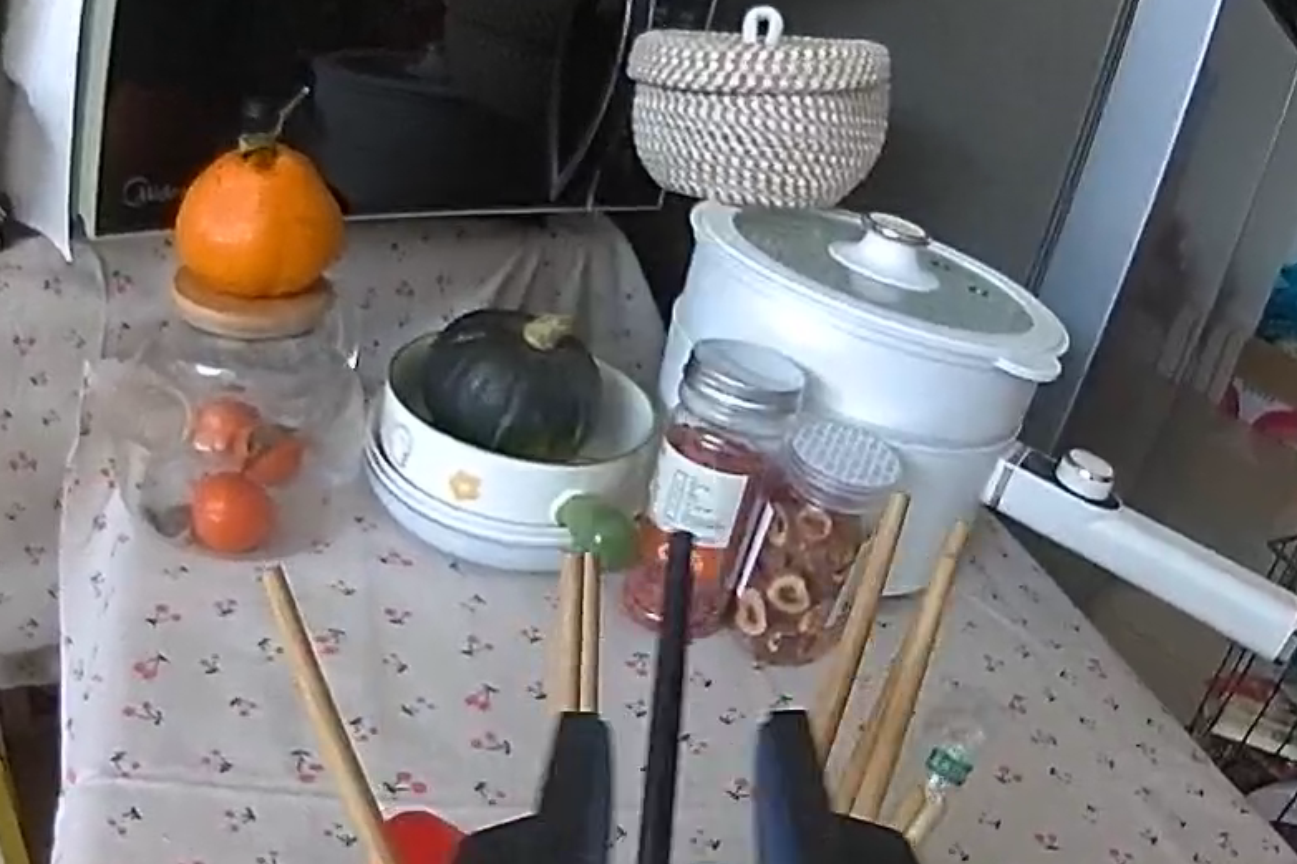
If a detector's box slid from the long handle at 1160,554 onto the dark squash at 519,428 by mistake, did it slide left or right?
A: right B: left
B
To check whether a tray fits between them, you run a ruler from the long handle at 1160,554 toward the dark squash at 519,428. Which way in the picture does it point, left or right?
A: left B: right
A
